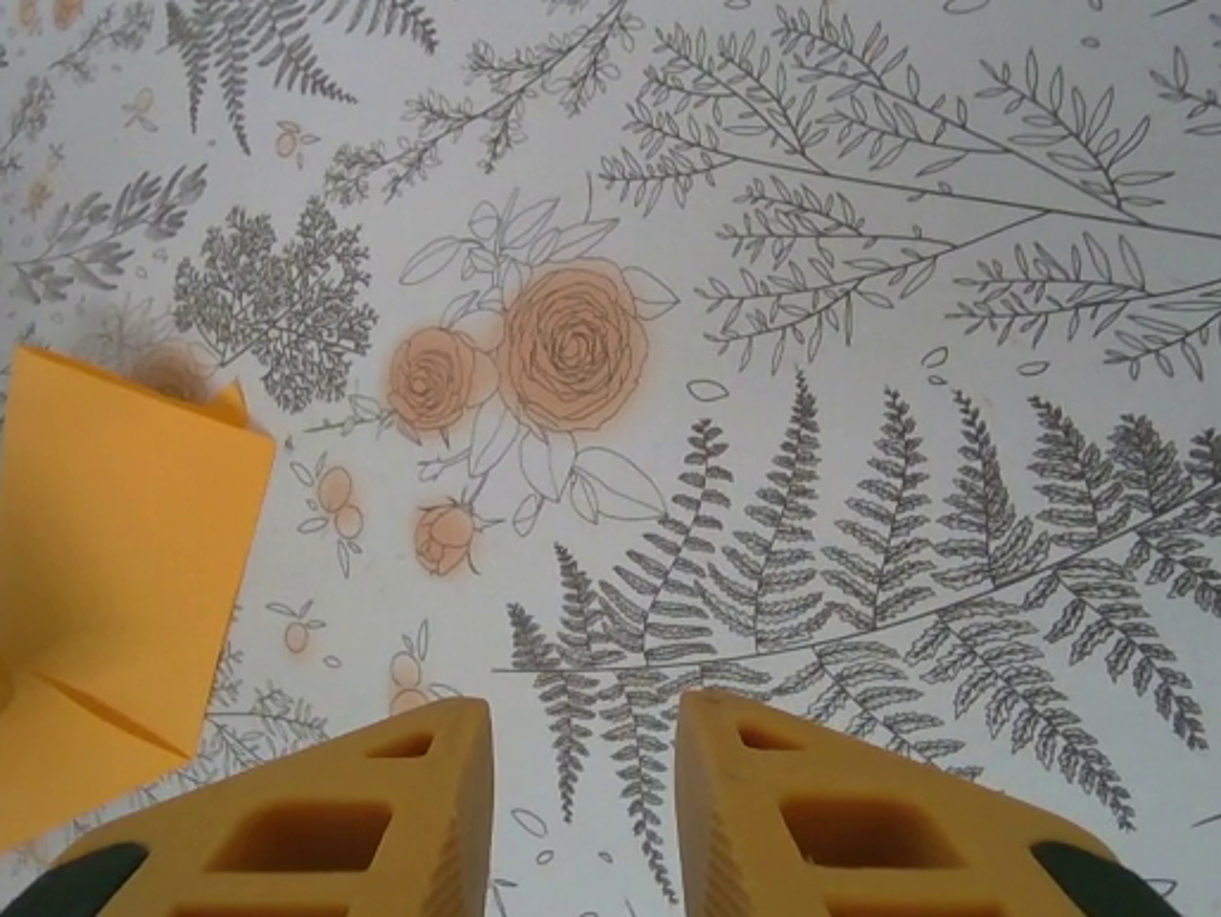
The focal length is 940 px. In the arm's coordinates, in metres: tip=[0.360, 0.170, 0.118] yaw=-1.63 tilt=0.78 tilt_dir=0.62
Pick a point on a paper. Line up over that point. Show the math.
Paper: at (115, 571)
Where the gripper would land: (864, 632)
Gap right in the image ≈ -0.220 m
Gap up in the image ≈ 0.006 m
Image right, in the arm's axes = (cos(yaw), sin(yaw)) = (cos(-1.63), sin(-1.63)) = (-0.059, -0.998)
Image up, in the arm's axes = (-sin(yaw), cos(yaw)) = (0.998, -0.059)
Move = gap right × image right + gap up × image up = -0.220 × (-0.059, -0.998) + 0.006 × (0.998, -0.059) = (0.019, 0.219) m
New position = tip + move = (0.360, 0.170) + (0.019, 0.219) = (0.379, 0.389) m
Distance to move = √(0.019² + 0.219²) = 0.220 m
Already lined up (within 0.02 m)? 0.220 ≥ 0.02, so no
